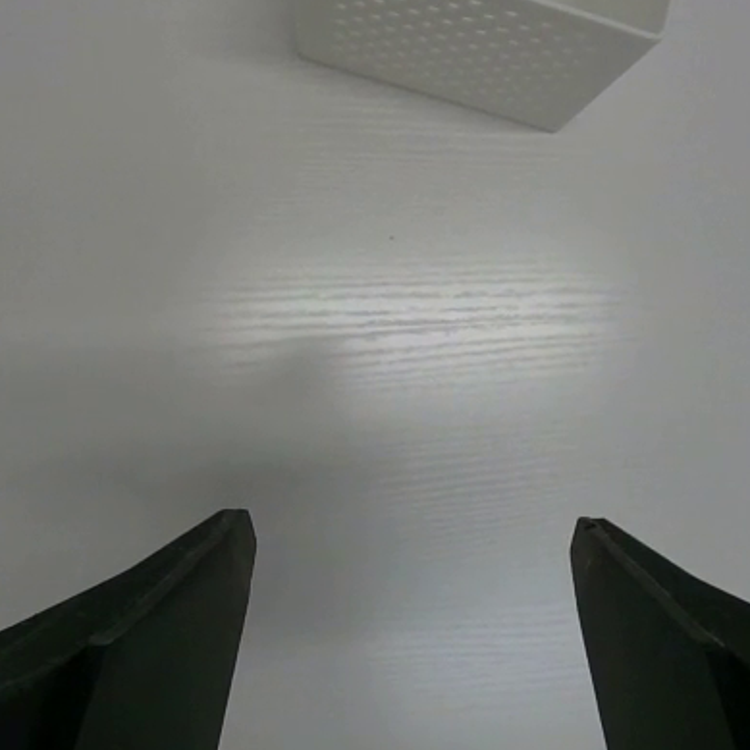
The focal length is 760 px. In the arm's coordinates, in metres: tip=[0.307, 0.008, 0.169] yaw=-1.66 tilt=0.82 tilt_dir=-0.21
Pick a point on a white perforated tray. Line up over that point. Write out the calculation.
White perforated tray: at (511, 33)
Spot straight below the gripper: (359, 452)
Offset right in the image ≈ 0.048 m
Offset up in the image ≈ 0.147 m
Image right, in the arm's axes = (cos(yaw), sin(yaw)) = (cos(-1.66), sin(-1.66)) = (-0.089, -0.996)
Image up, in the arm's axes = (-sin(yaw), cos(yaw)) = (0.996, -0.089)
Move = offset right * image right + offset up * image up = 0.048 * (-0.089, -0.996) + 0.147 * (0.996, -0.089) = (0.142, -0.061) m
Target = tip + move = (0.307, 0.008) + (0.142, -0.061) = (0.449, -0.053) m
Length of the move = sqrt(0.142^2 + (-0.061)^2) = 0.155 m
Lined up before the move (within 0.02 m)? 0.155 >= 0.02, so no
